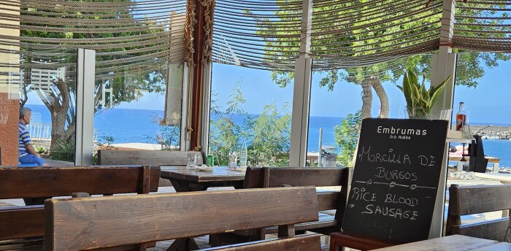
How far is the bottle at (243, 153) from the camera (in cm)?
486.3
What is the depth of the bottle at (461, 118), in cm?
373.4
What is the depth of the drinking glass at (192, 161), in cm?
472.7
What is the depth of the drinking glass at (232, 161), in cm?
485.5
